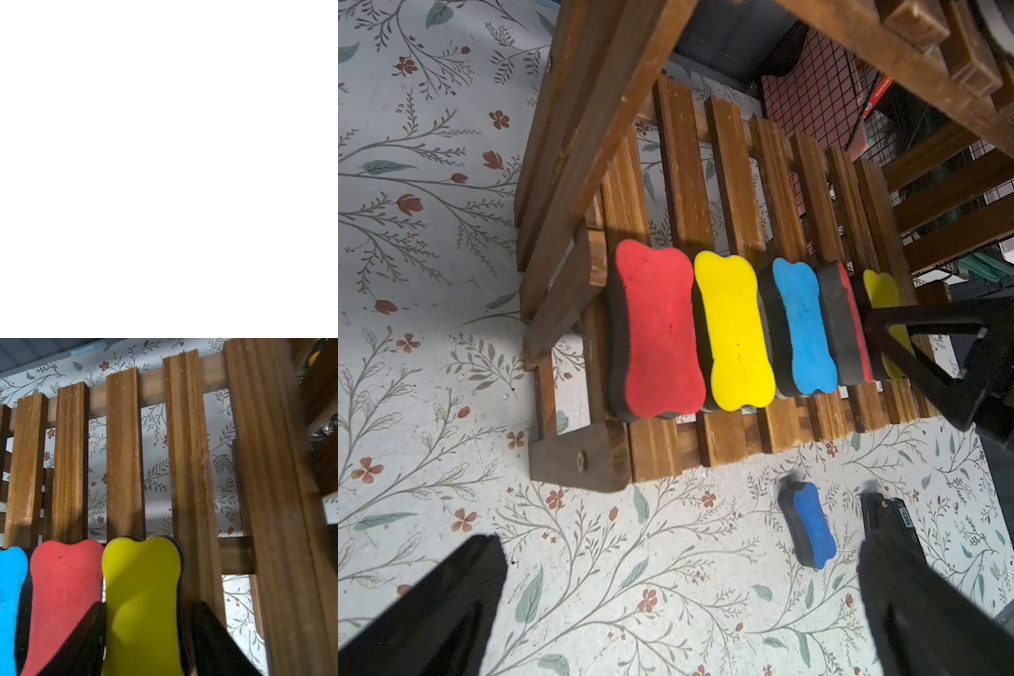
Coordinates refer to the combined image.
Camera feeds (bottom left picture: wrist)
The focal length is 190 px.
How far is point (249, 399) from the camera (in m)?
0.112
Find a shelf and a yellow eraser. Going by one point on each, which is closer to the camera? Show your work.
Shelf: at (123, 455), depth ≈ 12.4 cm
Yellow eraser: at (141, 569), depth ≈ 9.1 cm
Depths: 9.1 < 12.4
Closer: yellow eraser
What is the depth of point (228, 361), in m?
0.120
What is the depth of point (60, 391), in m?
0.148
